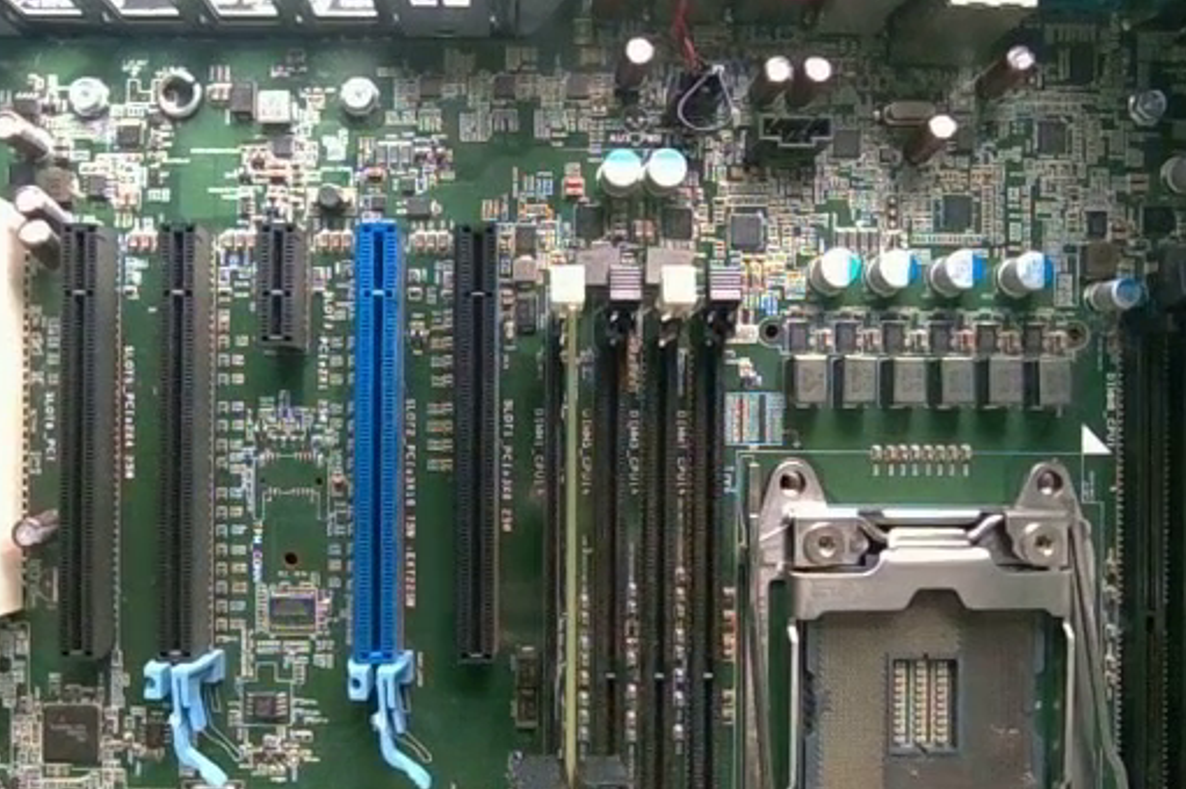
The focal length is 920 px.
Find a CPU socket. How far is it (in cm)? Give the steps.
Location: (931, 641)
Opposite edges: (746, 699), (1101, 699)
Size in the image = 1101 - 746 = 355 px
Real size ≈ 7.7 cm
Depth = focal length × real size / size in the image = 920 × 7.7 / 355 = 20.0 cm
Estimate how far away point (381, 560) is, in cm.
18.9
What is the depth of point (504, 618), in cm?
19.6
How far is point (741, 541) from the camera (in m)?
0.20
